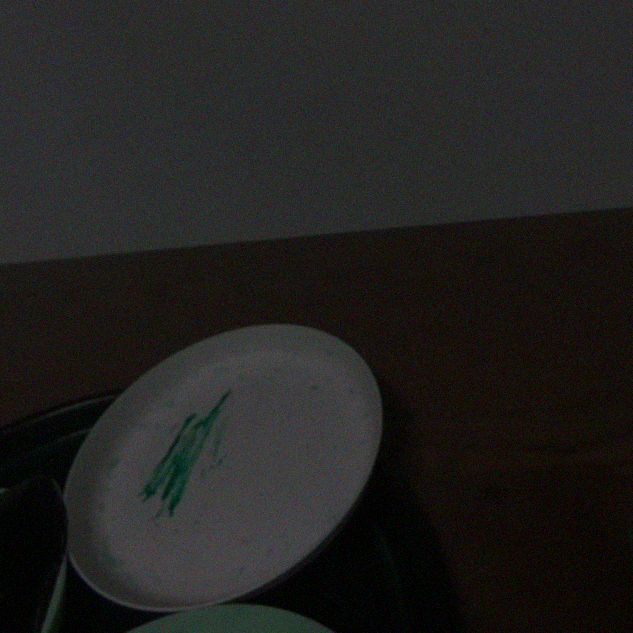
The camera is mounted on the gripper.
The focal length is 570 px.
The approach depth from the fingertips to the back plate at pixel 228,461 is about 19 centimetres.
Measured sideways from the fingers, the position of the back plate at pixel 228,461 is 6 centimetres to the left.
